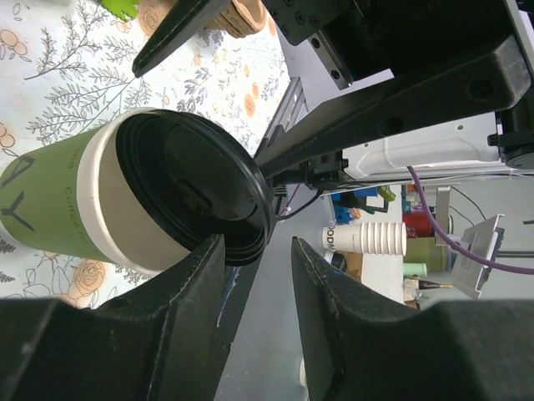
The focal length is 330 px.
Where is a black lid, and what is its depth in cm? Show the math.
Location: (192, 175)
Endpoints: (131, 116), (263, 249)
Apparent size = √((263 - 131)² + (249 - 116)²) = 187 px
Physical size ≈ 8.5 cm
Depth = focal length × physical size / apparent size = 330 × 8.5 / 187 = 15.0 cm
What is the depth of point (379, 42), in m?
0.14
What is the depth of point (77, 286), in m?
0.24
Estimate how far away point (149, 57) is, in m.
0.14
